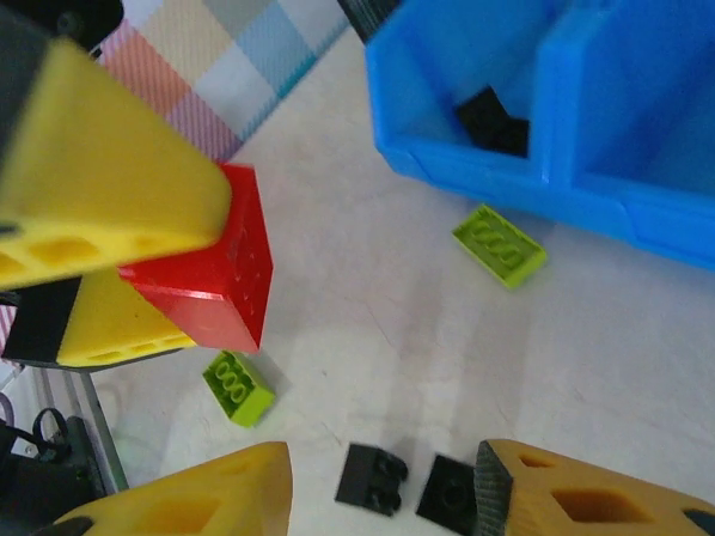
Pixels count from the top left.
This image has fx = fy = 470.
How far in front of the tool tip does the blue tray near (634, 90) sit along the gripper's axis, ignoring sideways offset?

Around 19.8 cm.

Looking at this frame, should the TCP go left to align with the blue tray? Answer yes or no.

No.

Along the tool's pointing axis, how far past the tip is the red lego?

Around 1.8 cm.

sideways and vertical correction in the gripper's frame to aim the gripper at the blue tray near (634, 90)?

Right by 13.2 cm, up by 5.8 cm.

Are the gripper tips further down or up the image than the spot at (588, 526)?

Up.

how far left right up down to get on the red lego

Left by 3.5 cm, up by 3.0 cm.

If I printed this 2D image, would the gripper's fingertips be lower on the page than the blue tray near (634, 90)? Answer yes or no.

Yes.

